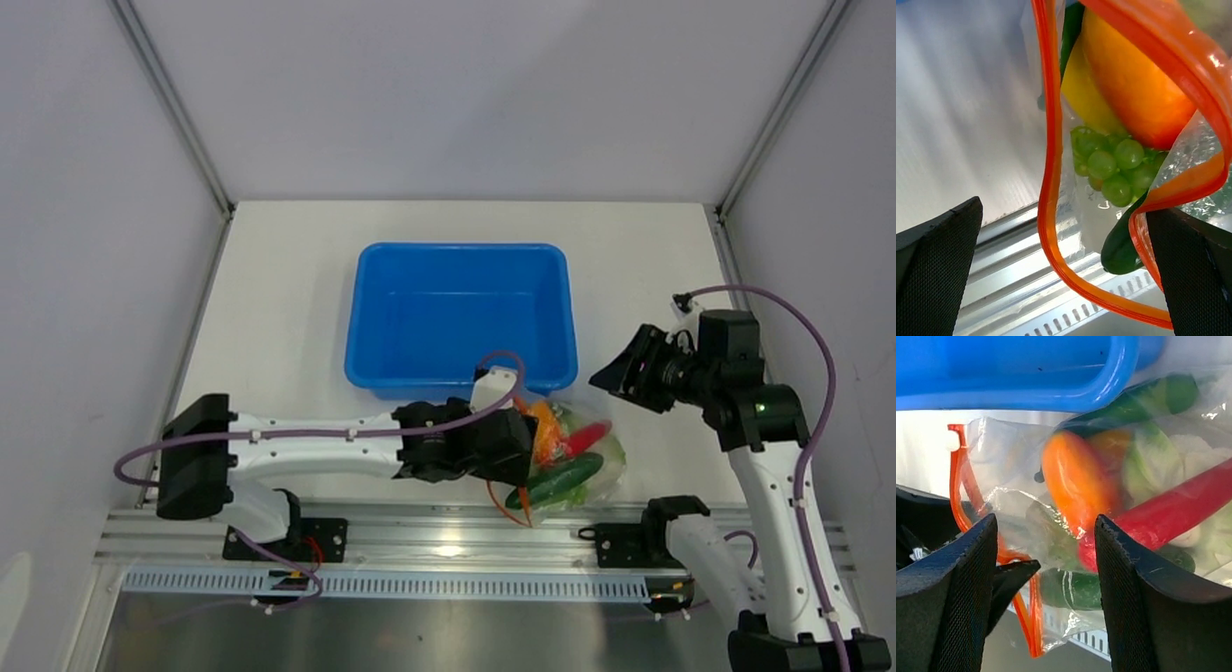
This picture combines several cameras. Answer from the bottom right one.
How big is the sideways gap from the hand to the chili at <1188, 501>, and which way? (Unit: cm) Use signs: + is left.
-9.4
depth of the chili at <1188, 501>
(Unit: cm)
20.6
